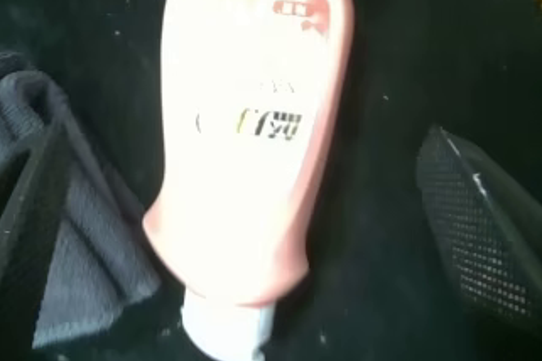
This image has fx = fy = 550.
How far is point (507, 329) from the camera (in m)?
0.091
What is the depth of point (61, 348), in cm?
20.4
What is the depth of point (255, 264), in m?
0.156
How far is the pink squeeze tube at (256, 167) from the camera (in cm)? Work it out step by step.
Real size ≈ 4.5 cm
Endpoints: (165, 155), (320, 176)
Apparent size = sqrt((320 - 165)^2 + (176 - 155)^2) = 156 px
Depth = focal length * real size / apparent size = 550 * 4.5 / 156 = 15.9 cm
